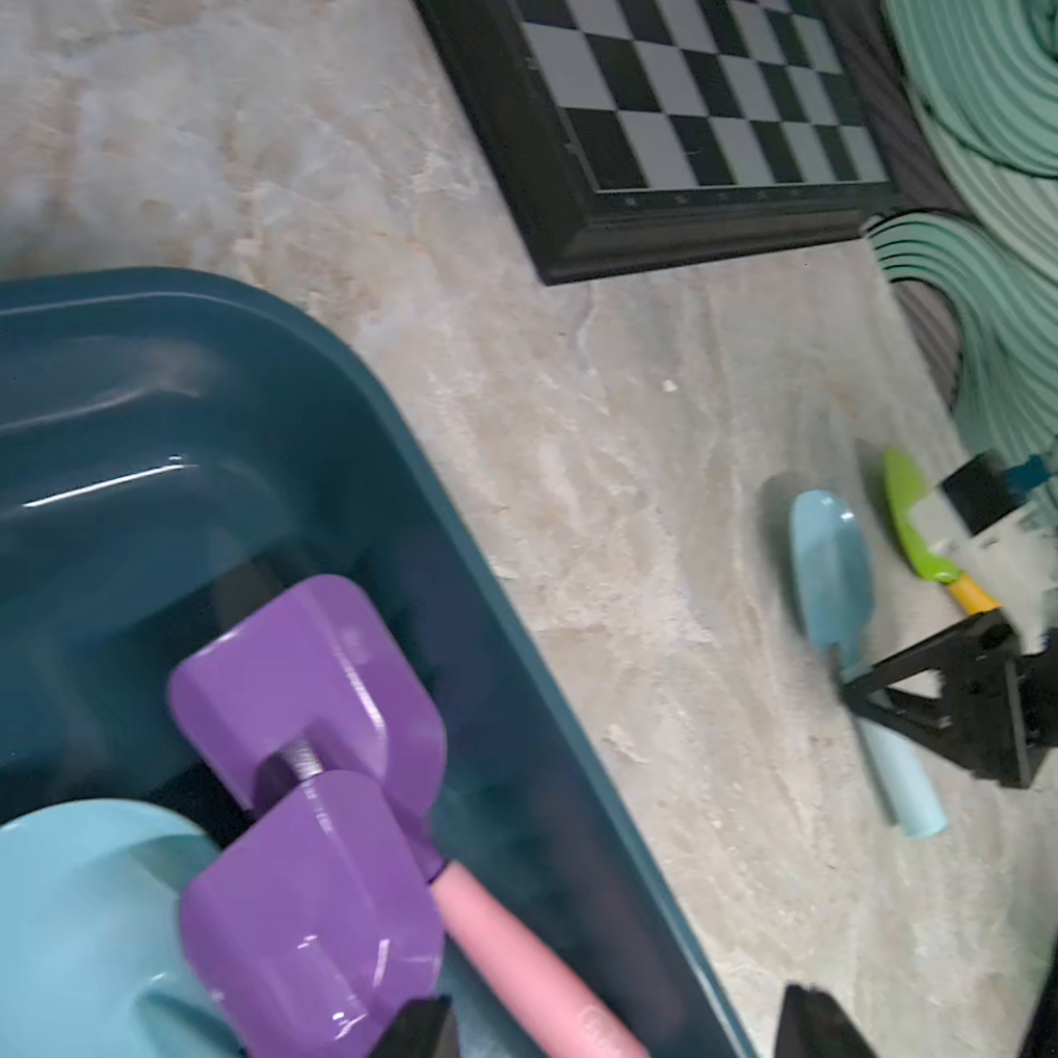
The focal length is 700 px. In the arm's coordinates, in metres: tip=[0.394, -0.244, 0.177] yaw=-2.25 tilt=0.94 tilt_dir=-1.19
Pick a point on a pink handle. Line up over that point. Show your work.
Pink handle: at (567, 1021)
Going straight down, the gripper lands at: (347, 936)
Gap right in the picture ≈ 0.078 m
Gap up in the picture ≈ -0.030 m
Picture right, in the arm's axes = (cos(yaw), sin(yaw)) = (cos(-2.25), sin(-2.25)) = (-0.628, -0.778)
Picture up, in the arm's axes = (-sin(yaw), cos(yaw)) = (0.778, -0.628)
Move = gap right × picture right + gap up × picture up = 0.078 × (-0.628, -0.778) + (-0.030) × (0.778, -0.628) = (-0.072, -0.042) m
New position = tip + move = (0.394, -0.244) + (-0.072, -0.042) = (0.322, -0.286) m
Distance to move = √((-0.072)² + (-0.042)²) = 0.083 m
Lined up before moving (within 0.02 m)? 0.083 ≥ 0.02, so no
